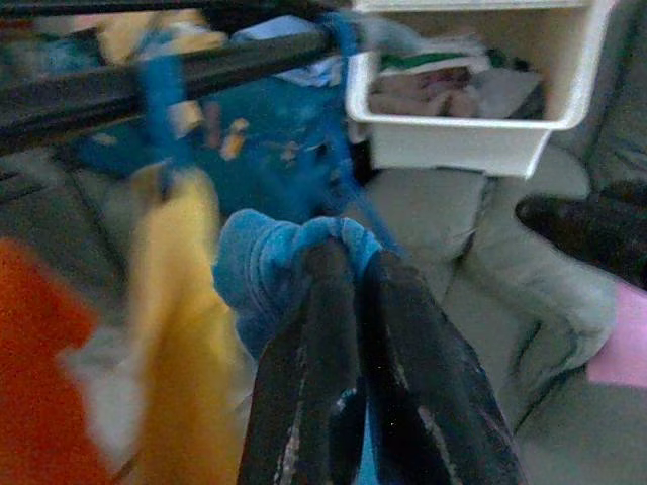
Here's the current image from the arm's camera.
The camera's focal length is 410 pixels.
The range from the camera to the spot at (419, 168) is 79.4 centimeters.
The segment joining the spot at (521, 296) and the spot at (526, 265) has a length of 4.7 centimeters.
Going straight from the spot at (532, 369) to the spot at (129, 92) covers 70.0 centimeters.
In this image, the depth of the spot at (129, 92) is roughly 13.9 centimeters.
